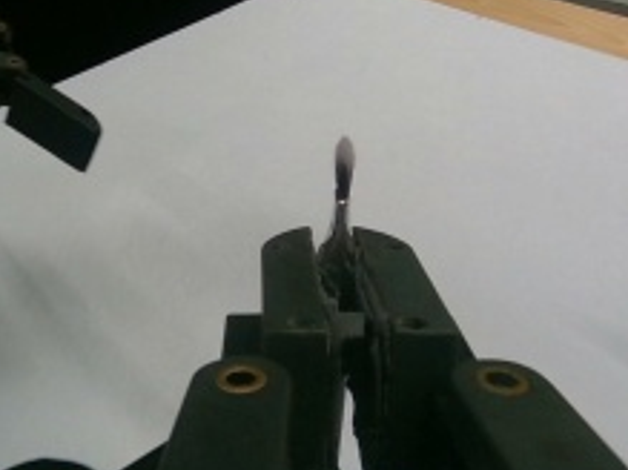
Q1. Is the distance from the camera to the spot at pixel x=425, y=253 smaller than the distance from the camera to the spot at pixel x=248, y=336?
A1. Nope

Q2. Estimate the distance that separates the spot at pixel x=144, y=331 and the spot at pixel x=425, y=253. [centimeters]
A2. Estimated: 14.7 cm.

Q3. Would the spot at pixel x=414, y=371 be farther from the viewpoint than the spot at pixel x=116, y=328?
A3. Nope

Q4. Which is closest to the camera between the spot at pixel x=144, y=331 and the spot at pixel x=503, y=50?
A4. The spot at pixel x=144, y=331 sits closer.

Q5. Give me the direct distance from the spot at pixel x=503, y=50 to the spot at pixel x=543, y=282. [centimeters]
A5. It comes to 23.1 cm.

